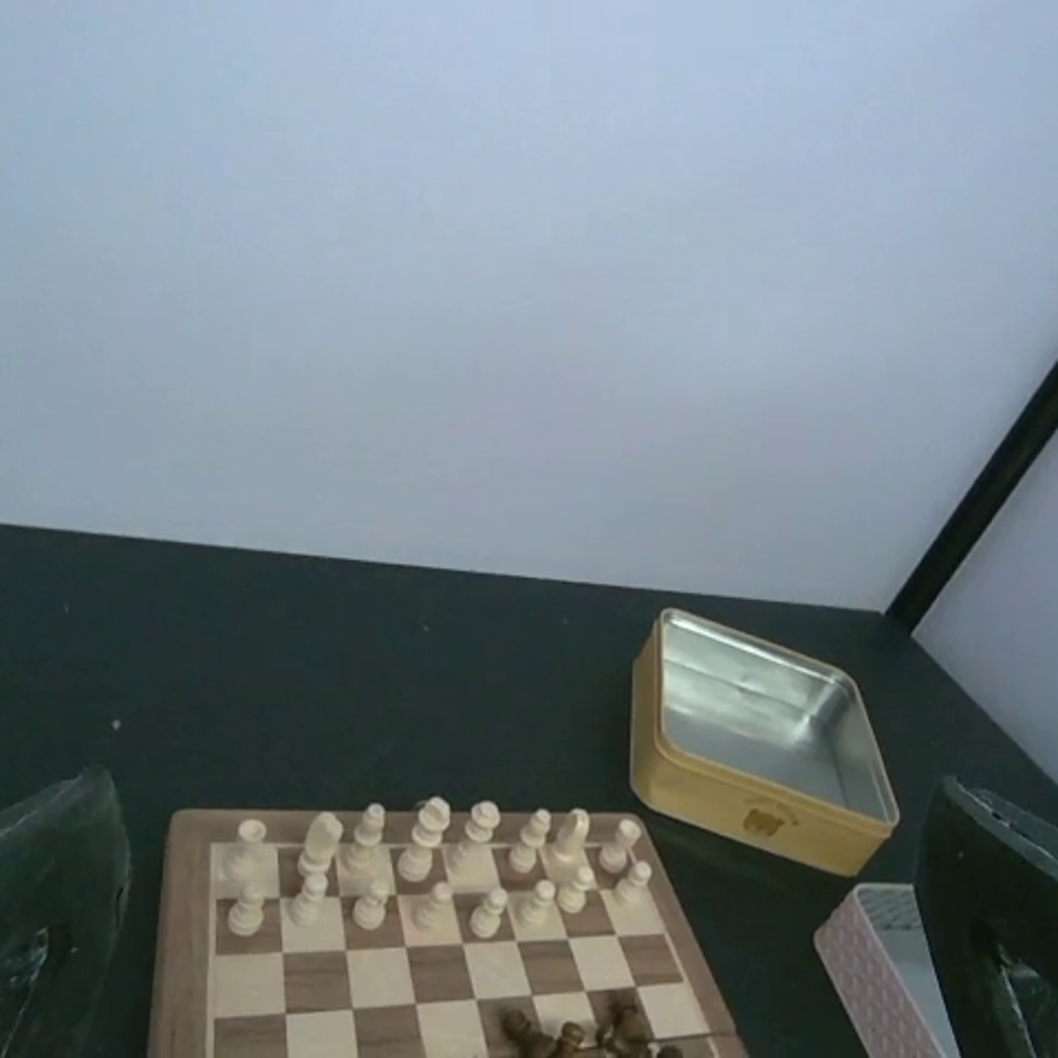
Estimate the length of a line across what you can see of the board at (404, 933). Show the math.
Physical size ~ 28.7 cm
Edges: (159, 933), (691, 933)
Apparent size = 691 - 159 = 532 px
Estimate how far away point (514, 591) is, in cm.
78.4
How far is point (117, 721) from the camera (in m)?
0.516
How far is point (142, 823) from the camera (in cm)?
46.7
